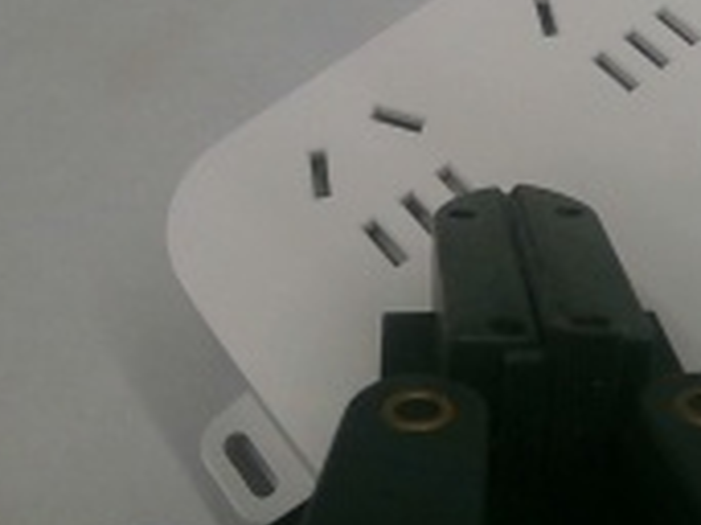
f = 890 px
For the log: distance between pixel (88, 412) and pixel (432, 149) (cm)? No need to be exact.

about 7 cm

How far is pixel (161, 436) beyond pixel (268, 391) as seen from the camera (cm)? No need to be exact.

about 3 cm

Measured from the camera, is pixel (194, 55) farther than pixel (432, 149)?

yep

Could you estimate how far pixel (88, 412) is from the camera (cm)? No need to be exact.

about 15 cm

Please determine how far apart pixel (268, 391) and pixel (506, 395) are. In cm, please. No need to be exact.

about 4 cm

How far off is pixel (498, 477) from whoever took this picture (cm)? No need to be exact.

about 8 cm

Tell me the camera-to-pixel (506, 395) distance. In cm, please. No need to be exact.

about 8 cm

